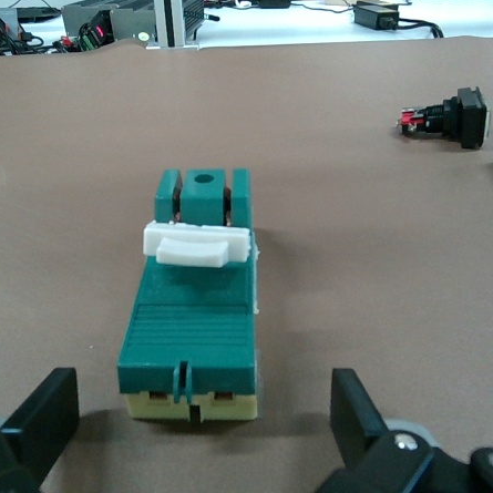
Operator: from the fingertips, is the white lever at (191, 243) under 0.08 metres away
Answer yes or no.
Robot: yes
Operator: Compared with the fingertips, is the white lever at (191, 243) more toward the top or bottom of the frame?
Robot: top
